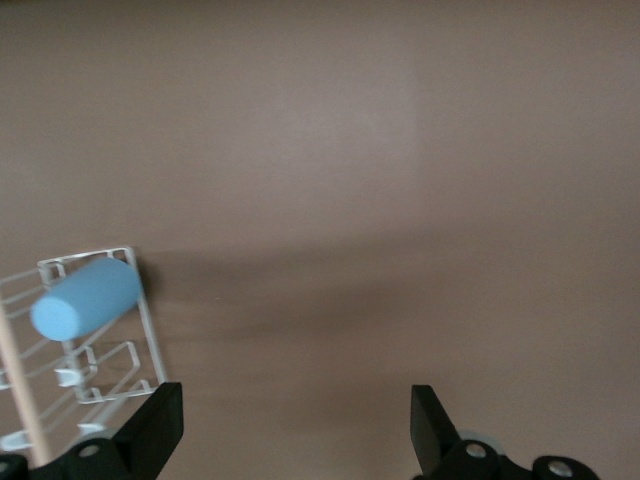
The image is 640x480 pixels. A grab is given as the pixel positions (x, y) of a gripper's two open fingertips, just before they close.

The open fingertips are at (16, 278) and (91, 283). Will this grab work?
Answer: No

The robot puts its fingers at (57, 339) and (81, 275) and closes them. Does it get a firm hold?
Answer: Yes

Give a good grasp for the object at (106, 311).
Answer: [[63, 271], [91, 342]]

